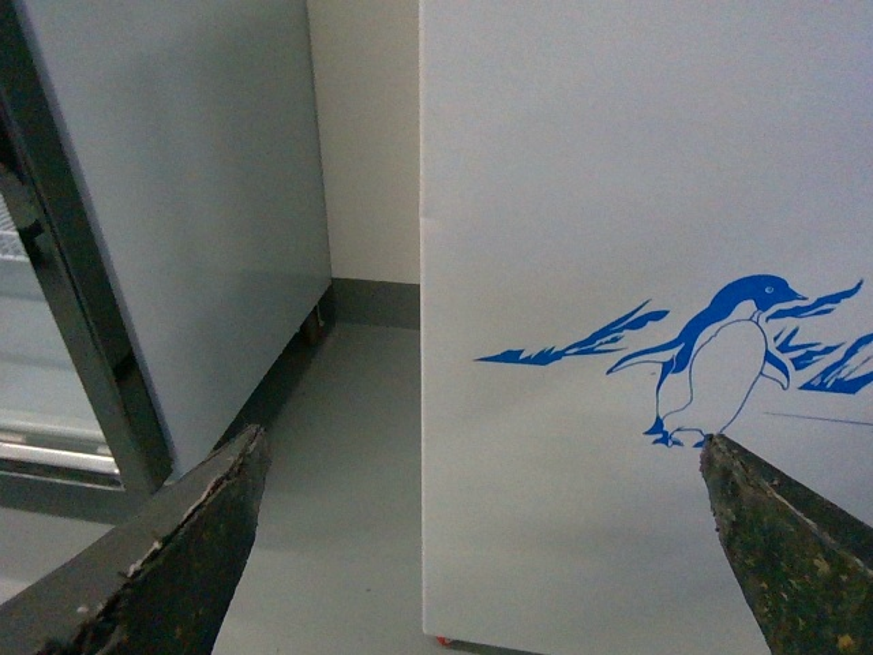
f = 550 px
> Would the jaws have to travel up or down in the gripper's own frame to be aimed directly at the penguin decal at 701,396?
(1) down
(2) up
1
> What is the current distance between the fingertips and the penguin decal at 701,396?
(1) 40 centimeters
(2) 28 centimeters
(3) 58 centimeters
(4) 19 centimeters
2
